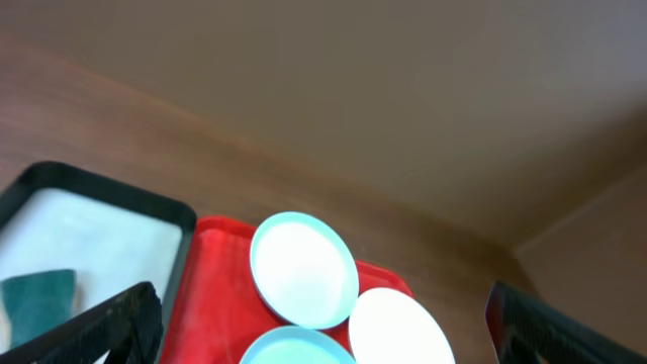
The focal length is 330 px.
Would the gripper still be short of the small black-rimmed tray @ column 86, row 223 after advancing 20 in in the direction it points?
Answer:
no
How far left/right must the TCP travel to sit in line with the small black-rimmed tray @ column 86, row 223? Round it.
Answer:
11 in left
